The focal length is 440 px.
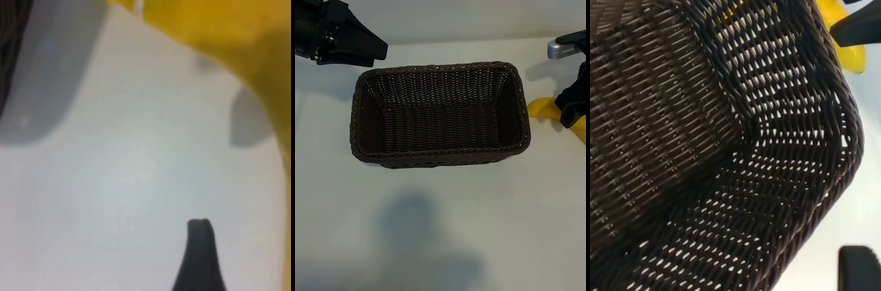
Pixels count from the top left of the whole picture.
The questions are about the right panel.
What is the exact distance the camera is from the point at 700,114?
292mm

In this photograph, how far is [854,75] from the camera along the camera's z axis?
0.457 meters

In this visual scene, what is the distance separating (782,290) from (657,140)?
0.538ft

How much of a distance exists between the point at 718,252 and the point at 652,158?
2.73 inches

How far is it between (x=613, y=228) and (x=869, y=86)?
12.99 inches

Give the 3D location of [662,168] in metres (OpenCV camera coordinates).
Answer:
(-0.044, 0.014, 0.273)

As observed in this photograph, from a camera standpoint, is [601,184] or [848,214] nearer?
[601,184]

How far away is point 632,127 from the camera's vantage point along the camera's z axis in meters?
0.261

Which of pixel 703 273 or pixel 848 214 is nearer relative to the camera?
pixel 703 273

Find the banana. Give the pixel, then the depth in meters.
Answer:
[850,59], 0.431 meters

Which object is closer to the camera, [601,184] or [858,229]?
[601,184]

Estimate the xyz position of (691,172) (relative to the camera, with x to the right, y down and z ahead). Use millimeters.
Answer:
(-28, 17, 285)

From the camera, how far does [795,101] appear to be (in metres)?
0.284

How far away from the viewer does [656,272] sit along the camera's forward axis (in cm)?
24.3

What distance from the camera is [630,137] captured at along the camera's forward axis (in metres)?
0.259

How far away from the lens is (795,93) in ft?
0.926

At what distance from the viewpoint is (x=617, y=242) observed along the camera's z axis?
252 mm

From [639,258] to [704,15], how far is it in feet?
0.492
